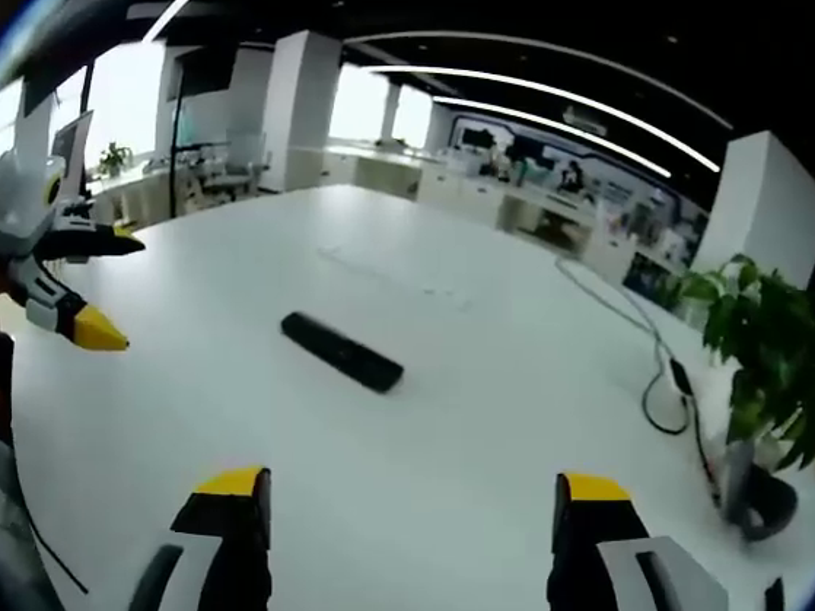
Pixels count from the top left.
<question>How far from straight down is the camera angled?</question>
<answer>About 60 degrees.</answer>
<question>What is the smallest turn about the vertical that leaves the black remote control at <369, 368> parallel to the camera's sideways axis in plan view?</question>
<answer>About 30 degrees.</answer>
